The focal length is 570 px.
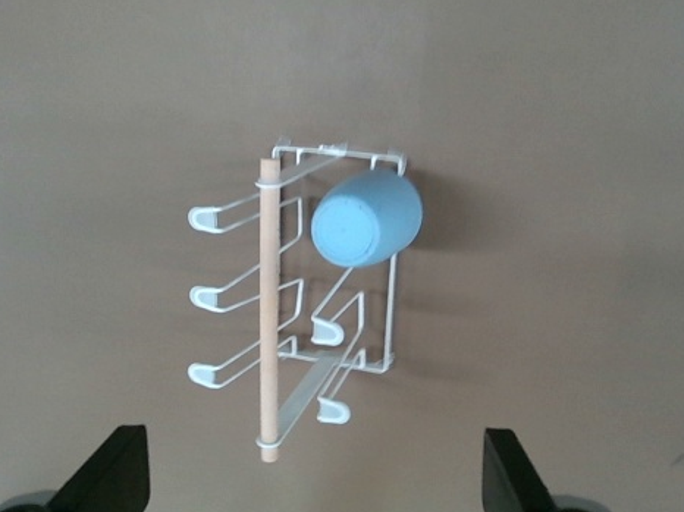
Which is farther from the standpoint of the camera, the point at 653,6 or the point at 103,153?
the point at 103,153

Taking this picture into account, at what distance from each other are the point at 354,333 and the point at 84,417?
1.366ft

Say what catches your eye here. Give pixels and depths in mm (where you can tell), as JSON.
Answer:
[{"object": "wooden rod", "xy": [269, 330], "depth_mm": 437}, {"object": "white wire cup holder", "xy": [330, 366]}, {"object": "light-blue cup", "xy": [364, 219], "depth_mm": 405}]

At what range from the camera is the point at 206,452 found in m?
0.731

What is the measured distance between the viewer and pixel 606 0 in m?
0.462

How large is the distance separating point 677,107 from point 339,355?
403 millimetres

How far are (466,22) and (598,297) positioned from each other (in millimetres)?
282

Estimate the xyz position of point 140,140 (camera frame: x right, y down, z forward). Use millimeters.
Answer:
(-223, -128, 628)

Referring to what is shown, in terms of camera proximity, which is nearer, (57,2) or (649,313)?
(649,313)

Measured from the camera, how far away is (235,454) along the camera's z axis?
717mm

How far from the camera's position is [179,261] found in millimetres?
660

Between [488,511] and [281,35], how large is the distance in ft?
1.646

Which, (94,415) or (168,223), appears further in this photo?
(94,415)

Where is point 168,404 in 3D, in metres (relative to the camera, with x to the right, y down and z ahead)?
(-0.220, 0.188, 0.726)

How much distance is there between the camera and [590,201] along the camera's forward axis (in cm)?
51.1

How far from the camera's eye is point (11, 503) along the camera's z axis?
87.2 cm

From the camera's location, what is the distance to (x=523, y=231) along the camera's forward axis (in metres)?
0.536

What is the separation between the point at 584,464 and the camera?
1.921 feet
